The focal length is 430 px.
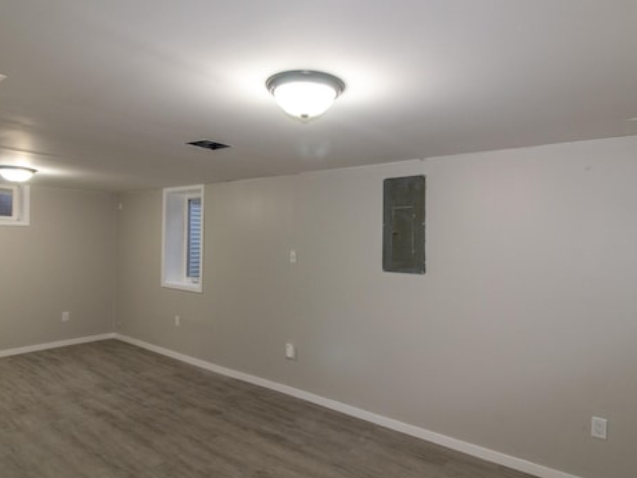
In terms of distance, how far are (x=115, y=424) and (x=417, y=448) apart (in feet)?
8.11

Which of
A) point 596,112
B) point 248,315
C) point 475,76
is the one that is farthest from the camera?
point 248,315

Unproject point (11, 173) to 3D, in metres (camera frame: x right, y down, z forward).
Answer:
(-3.01, -0.64, 4.26)

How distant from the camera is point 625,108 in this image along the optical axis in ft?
6.80

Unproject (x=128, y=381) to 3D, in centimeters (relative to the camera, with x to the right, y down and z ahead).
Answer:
(-206, 155, 461)

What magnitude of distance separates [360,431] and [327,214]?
1937 mm

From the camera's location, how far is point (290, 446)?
320 centimetres

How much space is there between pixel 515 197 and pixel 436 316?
107 centimetres

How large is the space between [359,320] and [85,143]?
2.58 meters

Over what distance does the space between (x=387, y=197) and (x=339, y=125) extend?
1.26 m

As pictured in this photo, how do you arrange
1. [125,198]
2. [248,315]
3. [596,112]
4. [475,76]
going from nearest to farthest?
[475,76]
[596,112]
[248,315]
[125,198]

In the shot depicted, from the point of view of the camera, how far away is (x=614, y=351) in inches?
102

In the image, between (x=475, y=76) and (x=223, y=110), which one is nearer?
(x=475, y=76)

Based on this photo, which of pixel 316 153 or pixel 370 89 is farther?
pixel 316 153

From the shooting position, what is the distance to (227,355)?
4908 millimetres

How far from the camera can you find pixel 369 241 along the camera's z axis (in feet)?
12.3

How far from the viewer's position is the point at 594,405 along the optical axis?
8.64 feet

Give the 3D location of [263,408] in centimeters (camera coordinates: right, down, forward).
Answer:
(-51, 158, 394)

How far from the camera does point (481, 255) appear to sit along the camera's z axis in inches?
123

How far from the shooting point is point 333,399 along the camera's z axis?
13.0 ft

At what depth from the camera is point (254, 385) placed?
453 cm

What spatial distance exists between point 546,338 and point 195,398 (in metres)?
3.17

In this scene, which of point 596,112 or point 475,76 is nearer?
point 475,76
